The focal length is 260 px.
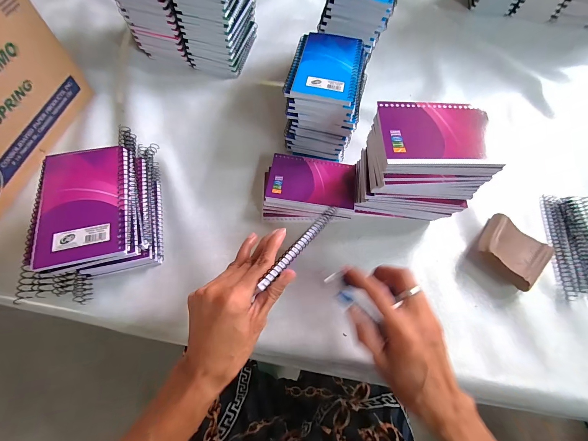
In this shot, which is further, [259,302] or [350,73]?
[350,73]

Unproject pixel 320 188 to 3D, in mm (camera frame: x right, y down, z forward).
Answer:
(40, -48, 393)

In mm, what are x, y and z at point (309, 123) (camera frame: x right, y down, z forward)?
(22, -144, 390)

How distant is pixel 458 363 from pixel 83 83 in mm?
714

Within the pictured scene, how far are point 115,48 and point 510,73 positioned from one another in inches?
31.56

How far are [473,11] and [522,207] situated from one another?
1.818ft

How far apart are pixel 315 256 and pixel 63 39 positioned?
653mm

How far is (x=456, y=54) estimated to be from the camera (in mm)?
573

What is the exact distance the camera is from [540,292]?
14.47 inches

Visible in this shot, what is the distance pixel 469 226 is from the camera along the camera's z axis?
16.10 inches

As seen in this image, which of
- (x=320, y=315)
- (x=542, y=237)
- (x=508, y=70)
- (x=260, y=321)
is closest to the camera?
(x=260, y=321)

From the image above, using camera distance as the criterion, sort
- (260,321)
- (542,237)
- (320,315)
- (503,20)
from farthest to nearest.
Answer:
(503,20) > (542,237) > (320,315) > (260,321)

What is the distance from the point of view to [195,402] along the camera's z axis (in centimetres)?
21.6

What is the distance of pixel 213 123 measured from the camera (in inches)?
18.82

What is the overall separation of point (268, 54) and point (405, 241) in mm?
456

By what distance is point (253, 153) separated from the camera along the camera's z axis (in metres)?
0.451

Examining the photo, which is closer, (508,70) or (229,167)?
(229,167)

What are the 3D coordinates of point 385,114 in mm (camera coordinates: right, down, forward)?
(104, -120, 300)

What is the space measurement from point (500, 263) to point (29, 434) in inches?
62.48

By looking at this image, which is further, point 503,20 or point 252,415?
point 503,20

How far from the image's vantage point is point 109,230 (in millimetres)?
262

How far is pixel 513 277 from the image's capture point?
0.349m

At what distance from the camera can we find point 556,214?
1.392 ft
